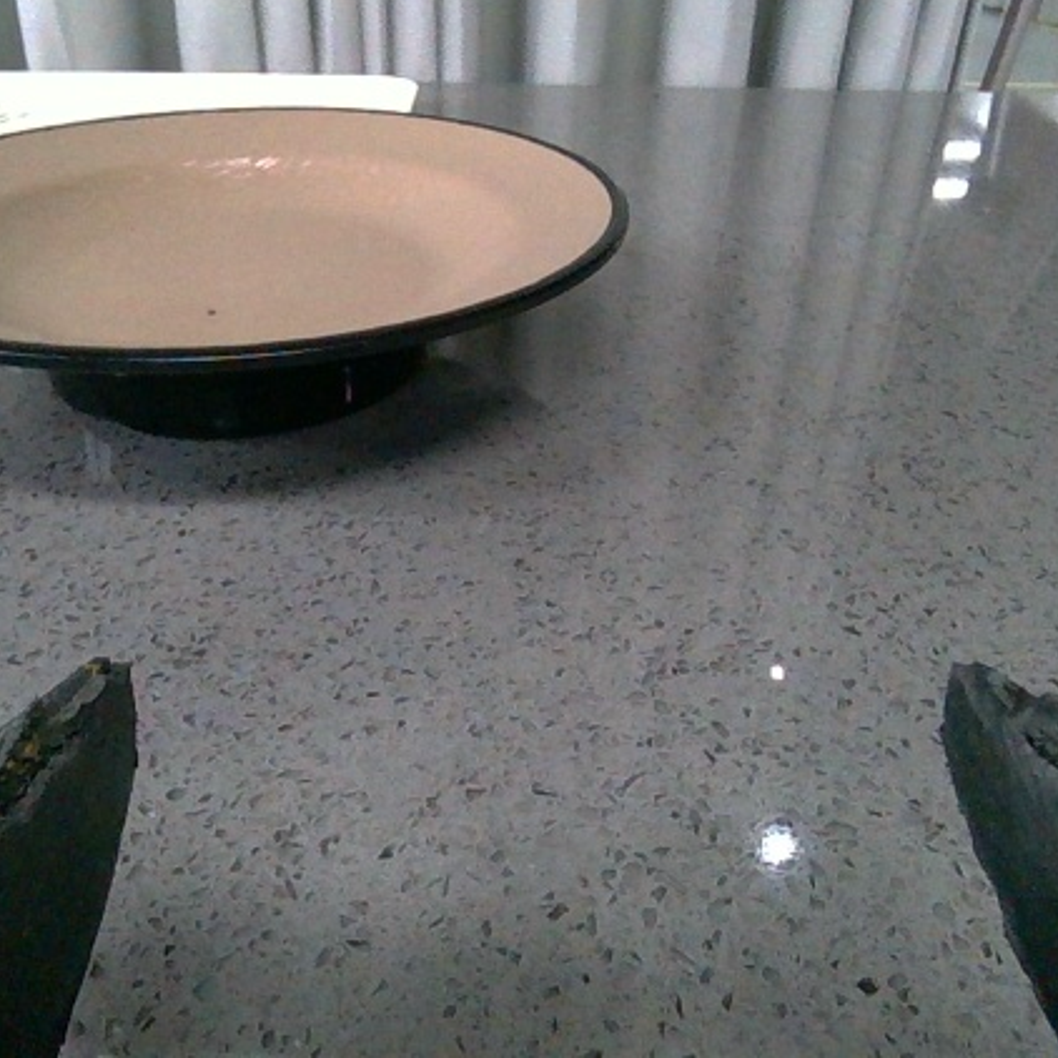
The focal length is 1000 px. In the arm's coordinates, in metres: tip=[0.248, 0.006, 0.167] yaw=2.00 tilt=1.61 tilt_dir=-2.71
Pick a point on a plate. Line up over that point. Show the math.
Plate: at (221, 241)
Spot straight below the gripper: (511, 1024)
Gap right in the image ≈ -0.083 m
Gap up in the image ≈ 0.252 m
Image right, in the arm's axes = (cos(yaw), sin(yaw)) = (cos(2.00), sin(2.00)) = (-0.416, 0.909)
Image up, in the arm's axes = (-sin(yaw), cos(yaw)) = (-0.909, -0.416)
Move = gap right × image right + gap up × image up = -0.083 × (-0.416, 0.909) + 0.252 × (-0.909, -0.416) = (-0.195, -0.180) m
Target = tip + move = (0.248, 0.006) + (-0.195, -0.180) = (0.053, -0.174) m
Distance to move = √((-0.195)² + (-0.180)²) = 0.265 m
Lined up before the move (within 0.02 m)? 0.265 ≥ 0.02, so no
